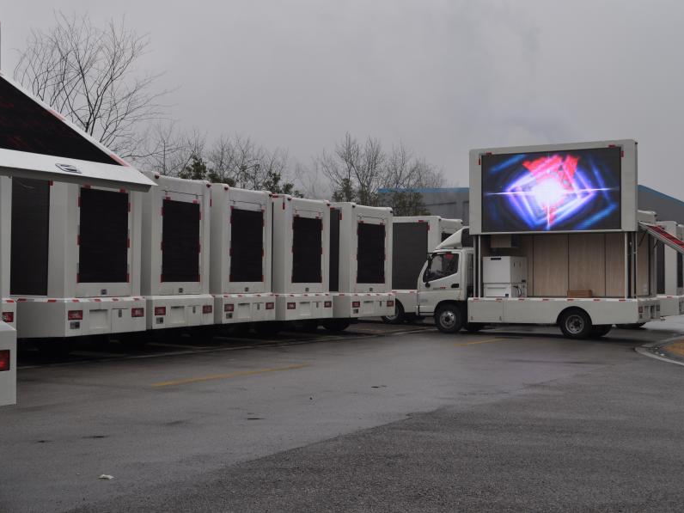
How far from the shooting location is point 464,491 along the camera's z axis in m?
6.04

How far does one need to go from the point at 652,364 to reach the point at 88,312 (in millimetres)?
9805

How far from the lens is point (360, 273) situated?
22.5m

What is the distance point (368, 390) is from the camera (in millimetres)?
11350

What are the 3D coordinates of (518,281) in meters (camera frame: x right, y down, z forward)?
(4.53, 0.64, 22.20)

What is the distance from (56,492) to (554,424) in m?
4.99

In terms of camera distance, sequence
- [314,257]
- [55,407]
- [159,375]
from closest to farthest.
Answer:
[55,407]
[159,375]
[314,257]

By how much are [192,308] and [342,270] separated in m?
5.90

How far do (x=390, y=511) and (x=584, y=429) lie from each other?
366 centimetres

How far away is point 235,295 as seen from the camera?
18478mm

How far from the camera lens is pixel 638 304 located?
20.3m

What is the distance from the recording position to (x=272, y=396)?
35.2 feet

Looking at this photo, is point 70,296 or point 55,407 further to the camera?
point 70,296

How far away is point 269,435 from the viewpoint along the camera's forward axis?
8.08 meters

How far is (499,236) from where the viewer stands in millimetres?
22312

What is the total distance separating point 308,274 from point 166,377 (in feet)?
27.3

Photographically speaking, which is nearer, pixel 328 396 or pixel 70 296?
pixel 328 396

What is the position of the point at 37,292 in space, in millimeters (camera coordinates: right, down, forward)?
(-5009, 593, 14270)

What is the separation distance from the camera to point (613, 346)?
19445mm

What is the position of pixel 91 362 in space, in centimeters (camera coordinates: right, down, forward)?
(-430, 181, 1488)

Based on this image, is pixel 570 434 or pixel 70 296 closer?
pixel 570 434

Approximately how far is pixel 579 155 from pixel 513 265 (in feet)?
10.7

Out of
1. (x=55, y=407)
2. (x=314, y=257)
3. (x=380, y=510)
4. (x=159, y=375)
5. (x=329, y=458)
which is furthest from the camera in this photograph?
(x=314, y=257)
